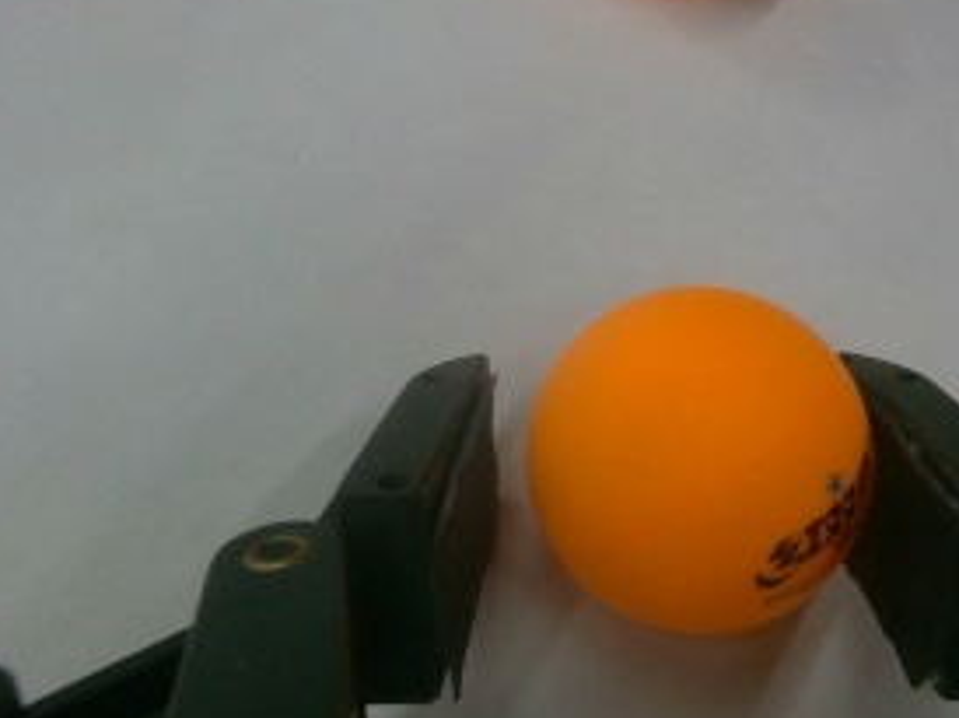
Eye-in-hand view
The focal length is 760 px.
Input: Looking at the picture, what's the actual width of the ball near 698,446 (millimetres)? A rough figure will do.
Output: The true width of the ball near 698,446 is 31 millimeters.
